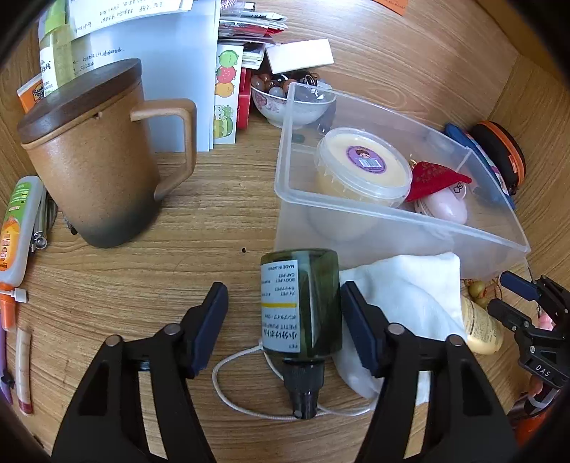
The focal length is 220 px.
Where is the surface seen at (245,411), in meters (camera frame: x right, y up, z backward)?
(-0.022, -0.102, -0.091)

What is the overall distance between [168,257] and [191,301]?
0.04m

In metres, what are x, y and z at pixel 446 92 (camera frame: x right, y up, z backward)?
(0.307, 0.263, -0.265)

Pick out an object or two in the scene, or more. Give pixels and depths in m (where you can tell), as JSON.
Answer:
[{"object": "tube", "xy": [15, 228]}, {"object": "clear plastic bin", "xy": [398, 217]}, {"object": "brown lidded mug", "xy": [89, 164]}, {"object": "dark green pump bottle", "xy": [303, 306], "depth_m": 0.092}, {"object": "white cloth pouch", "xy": [402, 303], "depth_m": 0.098}]

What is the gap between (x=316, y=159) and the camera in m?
0.13

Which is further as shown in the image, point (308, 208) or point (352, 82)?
point (352, 82)

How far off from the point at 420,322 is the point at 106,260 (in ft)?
0.69

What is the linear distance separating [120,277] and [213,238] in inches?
3.03

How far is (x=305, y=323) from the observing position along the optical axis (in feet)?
0.29

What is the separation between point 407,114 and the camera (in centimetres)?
31.8

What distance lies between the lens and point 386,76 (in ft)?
0.85

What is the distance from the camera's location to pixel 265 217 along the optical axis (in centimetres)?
17.3

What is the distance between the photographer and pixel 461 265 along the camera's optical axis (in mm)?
144

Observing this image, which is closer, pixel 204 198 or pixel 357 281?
pixel 357 281

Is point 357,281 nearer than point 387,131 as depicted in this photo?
Yes

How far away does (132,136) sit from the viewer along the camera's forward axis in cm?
9.1

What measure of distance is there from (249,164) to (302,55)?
0.14 m

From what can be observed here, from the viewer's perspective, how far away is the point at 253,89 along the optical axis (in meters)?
0.20
